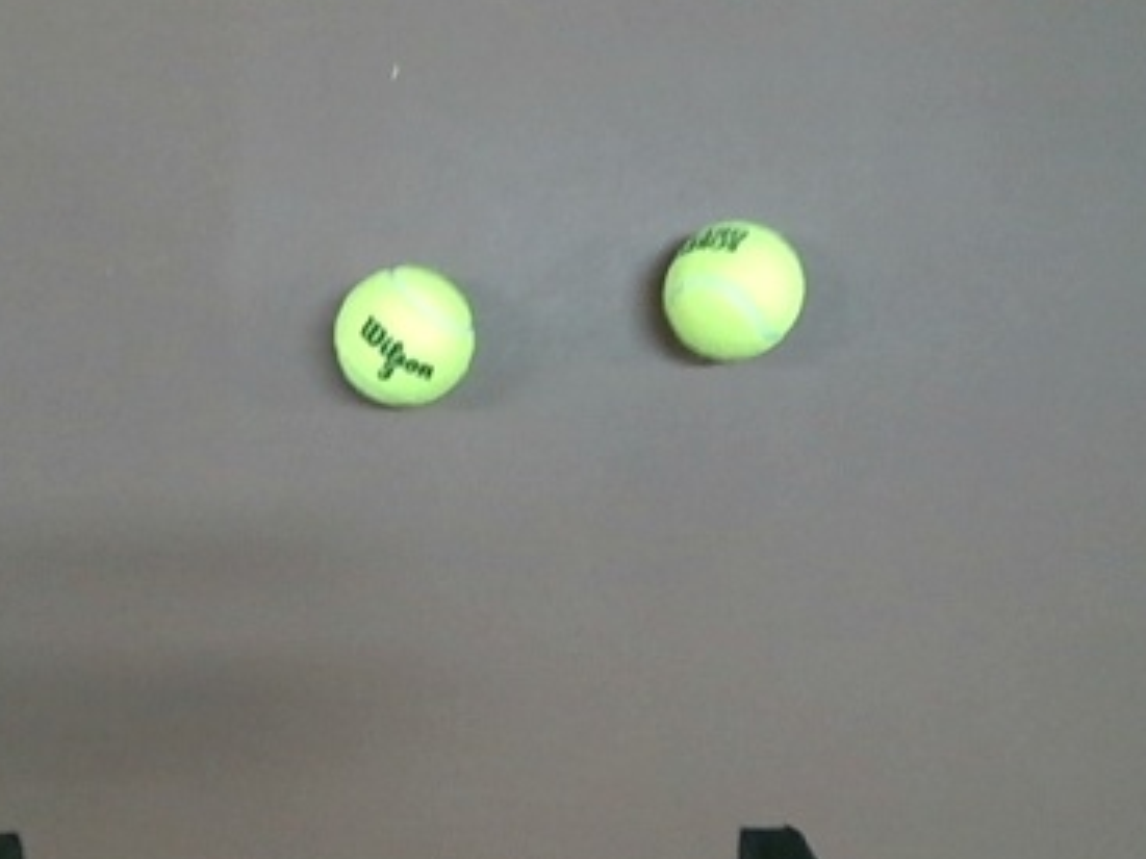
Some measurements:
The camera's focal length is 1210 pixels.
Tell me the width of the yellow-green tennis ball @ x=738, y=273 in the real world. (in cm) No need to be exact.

7 centimetres

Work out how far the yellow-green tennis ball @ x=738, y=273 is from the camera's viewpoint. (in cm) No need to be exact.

58 centimetres

